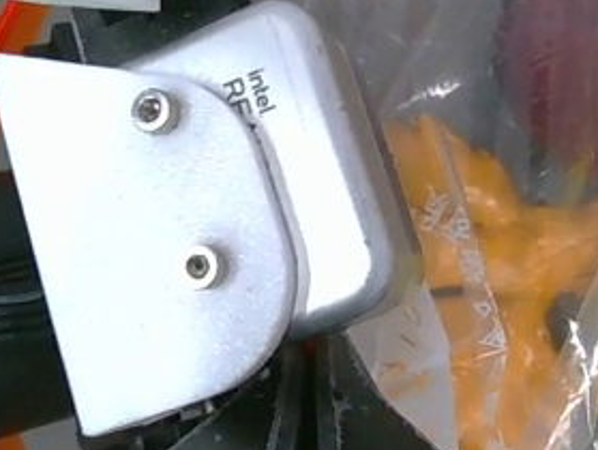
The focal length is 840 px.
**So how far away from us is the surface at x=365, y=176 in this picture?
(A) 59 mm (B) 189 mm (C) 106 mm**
C

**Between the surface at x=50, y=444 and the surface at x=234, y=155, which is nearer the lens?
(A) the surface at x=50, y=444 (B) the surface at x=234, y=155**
B

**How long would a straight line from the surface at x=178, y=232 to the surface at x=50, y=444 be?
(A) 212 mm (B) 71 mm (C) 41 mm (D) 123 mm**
A

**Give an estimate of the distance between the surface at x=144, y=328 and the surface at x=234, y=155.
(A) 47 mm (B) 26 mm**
B

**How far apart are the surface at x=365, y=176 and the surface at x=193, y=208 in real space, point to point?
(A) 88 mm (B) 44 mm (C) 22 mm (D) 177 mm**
C

